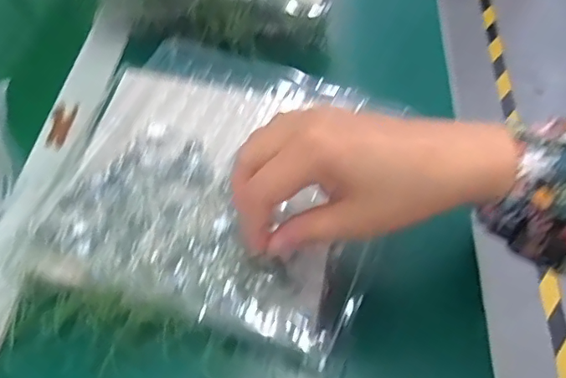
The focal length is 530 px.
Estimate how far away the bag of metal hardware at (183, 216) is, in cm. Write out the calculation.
Opposite edges: (38, 225), (352, 317)
Real size ≈ 23.3 cm
Size in the image = √((352 - 38)² + (317 - 225)²) = 327 px
Depth = focal length × real size / size in the image = 530 × 23.3 / 327 = 37.8 cm
